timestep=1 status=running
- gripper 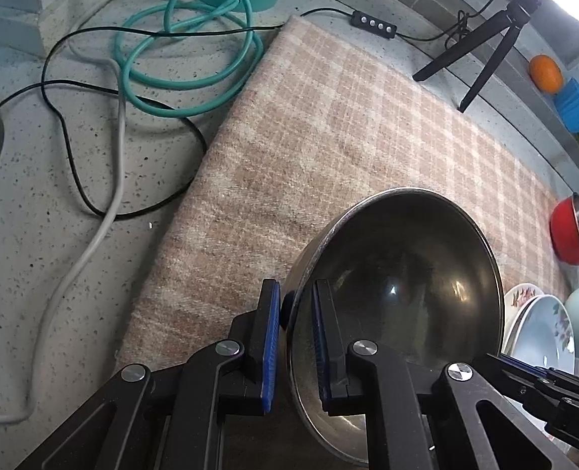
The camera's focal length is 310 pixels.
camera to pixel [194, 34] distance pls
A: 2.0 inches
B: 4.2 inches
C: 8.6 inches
C

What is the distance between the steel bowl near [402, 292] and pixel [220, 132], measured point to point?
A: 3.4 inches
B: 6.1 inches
B

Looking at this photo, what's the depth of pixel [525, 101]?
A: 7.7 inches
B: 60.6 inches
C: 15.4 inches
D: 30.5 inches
C

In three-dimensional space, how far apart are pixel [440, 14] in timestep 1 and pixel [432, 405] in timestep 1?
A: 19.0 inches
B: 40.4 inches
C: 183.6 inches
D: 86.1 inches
A

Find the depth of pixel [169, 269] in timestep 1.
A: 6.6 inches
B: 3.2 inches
A

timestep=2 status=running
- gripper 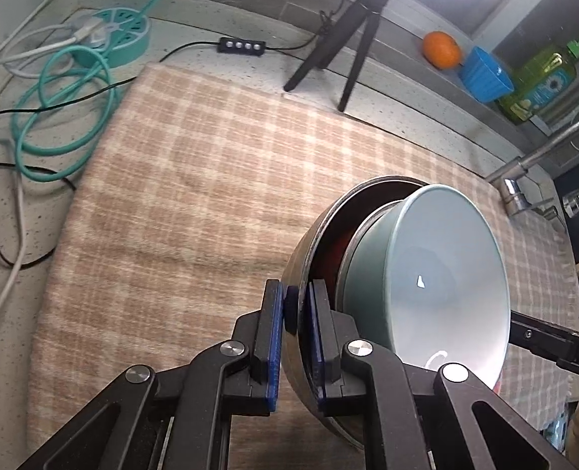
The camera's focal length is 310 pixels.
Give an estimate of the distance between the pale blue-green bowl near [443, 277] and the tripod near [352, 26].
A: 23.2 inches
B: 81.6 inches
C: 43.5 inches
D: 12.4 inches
D

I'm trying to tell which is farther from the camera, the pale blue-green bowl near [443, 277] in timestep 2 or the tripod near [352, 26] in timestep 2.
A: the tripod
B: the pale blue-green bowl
A

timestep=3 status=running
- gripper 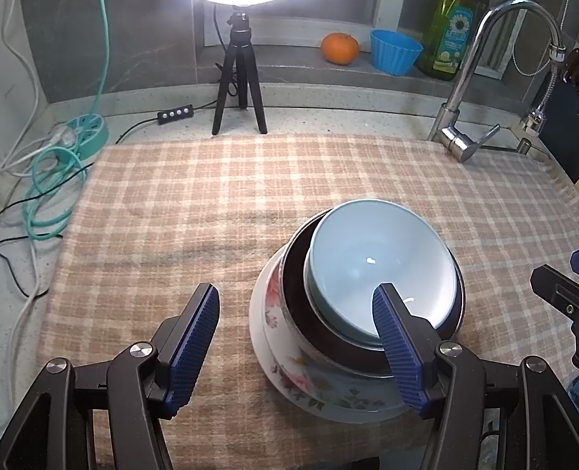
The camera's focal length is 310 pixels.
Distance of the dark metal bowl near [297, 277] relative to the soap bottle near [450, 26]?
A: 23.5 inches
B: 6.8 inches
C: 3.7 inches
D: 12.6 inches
A

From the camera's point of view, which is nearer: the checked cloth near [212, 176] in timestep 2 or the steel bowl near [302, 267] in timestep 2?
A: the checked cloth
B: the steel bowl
B

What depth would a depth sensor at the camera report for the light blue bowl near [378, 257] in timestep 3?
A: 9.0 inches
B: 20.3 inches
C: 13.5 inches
A

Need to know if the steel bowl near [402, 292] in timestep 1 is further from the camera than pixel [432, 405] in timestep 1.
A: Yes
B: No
A

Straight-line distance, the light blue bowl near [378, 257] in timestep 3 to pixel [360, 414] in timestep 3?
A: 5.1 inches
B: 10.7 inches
A

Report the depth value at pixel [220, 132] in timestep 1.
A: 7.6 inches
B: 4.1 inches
A

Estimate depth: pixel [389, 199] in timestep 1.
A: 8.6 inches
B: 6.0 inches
B

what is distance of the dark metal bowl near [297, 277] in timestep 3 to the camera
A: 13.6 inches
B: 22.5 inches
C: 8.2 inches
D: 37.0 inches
C

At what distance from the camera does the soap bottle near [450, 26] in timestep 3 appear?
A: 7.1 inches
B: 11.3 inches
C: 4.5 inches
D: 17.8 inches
D

